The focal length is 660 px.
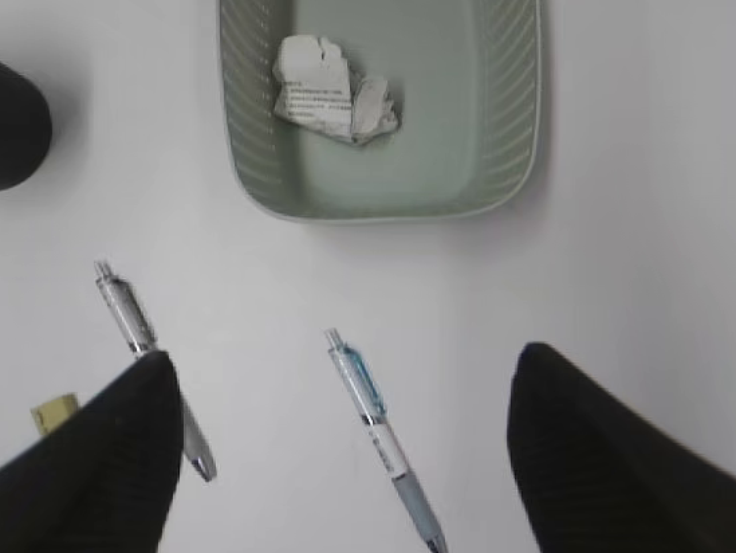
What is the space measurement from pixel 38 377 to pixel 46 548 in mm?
365

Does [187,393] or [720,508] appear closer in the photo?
[720,508]

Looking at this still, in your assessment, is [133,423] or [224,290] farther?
[224,290]

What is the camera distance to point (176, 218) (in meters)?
0.394

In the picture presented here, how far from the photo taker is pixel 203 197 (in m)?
0.394

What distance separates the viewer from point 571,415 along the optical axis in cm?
9.5

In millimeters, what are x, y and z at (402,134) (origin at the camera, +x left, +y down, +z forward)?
(-21, -85, 394)

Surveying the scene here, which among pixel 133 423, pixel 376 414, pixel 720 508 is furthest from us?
pixel 376 414

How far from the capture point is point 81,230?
396 mm

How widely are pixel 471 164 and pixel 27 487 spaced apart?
13.53 inches

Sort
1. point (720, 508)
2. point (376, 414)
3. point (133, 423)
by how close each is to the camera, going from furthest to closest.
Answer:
point (376, 414)
point (133, 423)
point (720, 508)

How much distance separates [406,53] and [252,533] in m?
0.300

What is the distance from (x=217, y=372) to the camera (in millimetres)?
393

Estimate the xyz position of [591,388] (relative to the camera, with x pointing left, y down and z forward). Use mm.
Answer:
(-34, 17, 102)

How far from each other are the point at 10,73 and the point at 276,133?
152 millimetres

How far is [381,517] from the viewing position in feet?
1.280

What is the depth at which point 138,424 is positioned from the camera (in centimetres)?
9.9

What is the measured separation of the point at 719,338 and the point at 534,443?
1.078 feet

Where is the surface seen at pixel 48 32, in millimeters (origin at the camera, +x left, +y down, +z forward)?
(195, -148, 397)

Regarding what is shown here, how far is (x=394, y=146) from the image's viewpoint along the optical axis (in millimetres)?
394

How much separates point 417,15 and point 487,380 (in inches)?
8.74

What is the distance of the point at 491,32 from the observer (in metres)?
0.381

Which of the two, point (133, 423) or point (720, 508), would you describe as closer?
point (720, 508)
